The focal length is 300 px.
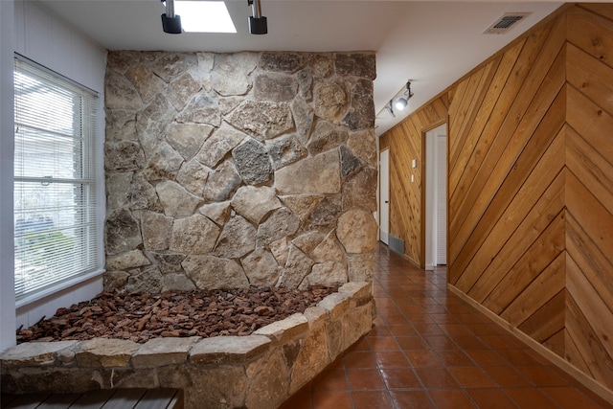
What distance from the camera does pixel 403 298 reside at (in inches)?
132

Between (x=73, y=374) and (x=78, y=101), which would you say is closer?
(x=73, y=374)

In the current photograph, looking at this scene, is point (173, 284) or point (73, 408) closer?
point (73, 408)

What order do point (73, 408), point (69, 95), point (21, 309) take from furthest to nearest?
point (69, 95) → point (21, 309) → point (73, 408)

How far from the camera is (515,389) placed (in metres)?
1.86

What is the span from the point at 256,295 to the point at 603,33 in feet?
9.18

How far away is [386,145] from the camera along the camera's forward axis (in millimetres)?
6082

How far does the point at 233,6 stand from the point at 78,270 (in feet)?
7.15

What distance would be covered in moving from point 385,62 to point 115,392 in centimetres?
314

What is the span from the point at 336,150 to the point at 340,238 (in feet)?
2.45

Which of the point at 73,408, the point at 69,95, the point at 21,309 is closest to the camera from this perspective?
the point at 73,408

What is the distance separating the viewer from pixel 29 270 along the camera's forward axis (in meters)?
1.85

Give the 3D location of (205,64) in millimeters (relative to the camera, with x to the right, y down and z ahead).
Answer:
(-842, -1165, 2514)

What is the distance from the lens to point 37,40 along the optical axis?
190 cm

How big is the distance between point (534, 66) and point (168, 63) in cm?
288

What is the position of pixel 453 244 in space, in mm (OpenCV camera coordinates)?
(1671, 457, 3430)

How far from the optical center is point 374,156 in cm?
257

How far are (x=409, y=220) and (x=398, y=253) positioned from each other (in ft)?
2.69

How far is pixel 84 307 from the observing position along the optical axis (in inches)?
84.0

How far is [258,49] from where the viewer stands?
249cm

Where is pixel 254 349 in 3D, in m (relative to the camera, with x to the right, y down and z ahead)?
(-0.27, 0.75, 1.56)

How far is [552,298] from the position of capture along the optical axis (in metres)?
2.11

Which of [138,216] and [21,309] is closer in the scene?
[21,309]
